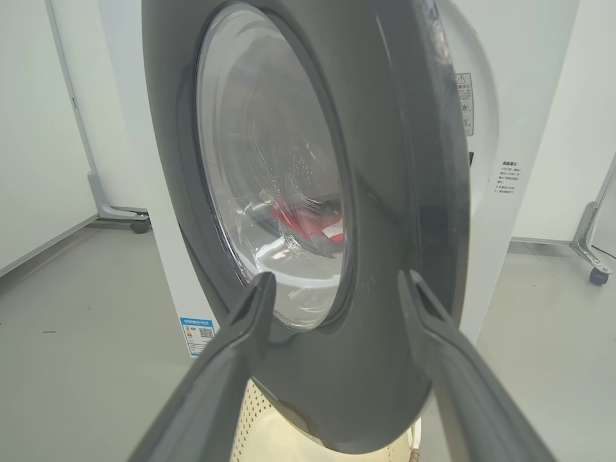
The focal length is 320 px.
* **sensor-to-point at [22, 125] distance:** 0.747 m.
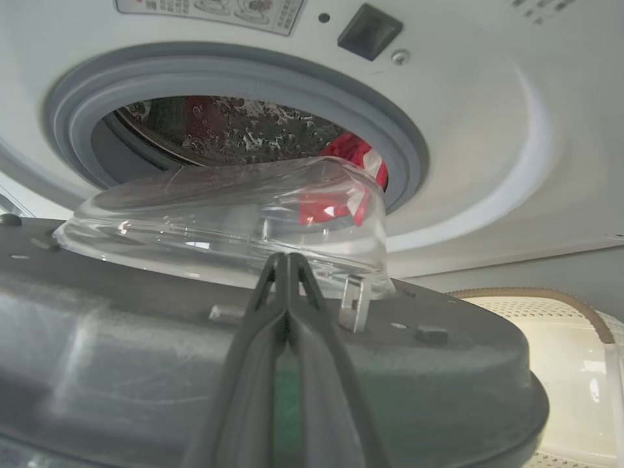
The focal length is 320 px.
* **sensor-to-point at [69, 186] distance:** 0.281 m.
